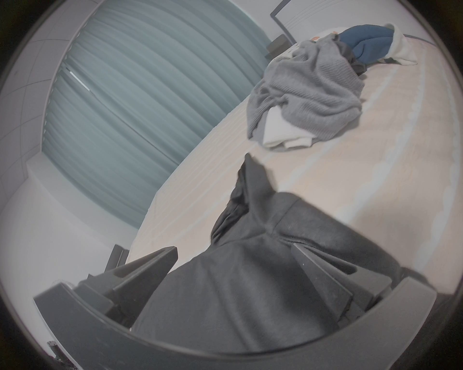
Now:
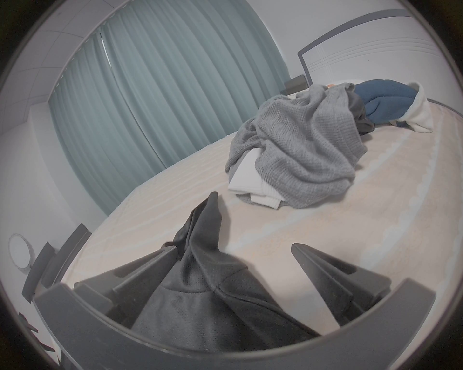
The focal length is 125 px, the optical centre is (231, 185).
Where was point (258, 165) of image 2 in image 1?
[285, 115]
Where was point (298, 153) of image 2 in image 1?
[315, 95]
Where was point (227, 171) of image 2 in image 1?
[250, 137]
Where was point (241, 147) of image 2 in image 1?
[259, 110]
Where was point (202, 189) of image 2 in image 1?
[233, 159]
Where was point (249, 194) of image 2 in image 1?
[283, 143]
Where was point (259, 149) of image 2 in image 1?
[277, 106]
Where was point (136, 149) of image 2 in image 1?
[145, 157]
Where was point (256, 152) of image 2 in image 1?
[276, 108]
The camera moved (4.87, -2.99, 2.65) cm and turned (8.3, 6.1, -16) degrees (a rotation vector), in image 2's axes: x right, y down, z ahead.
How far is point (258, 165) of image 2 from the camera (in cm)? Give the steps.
Match in image 1: (285, 115)
Lens distortion: too large to triangulate
Depth by eye ≈ 15.1 cm
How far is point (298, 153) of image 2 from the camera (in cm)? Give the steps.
Match in image 1: (315, 95)
Lens distortion: too large to triangulate
Depth by eye ≈ 11.8 cm
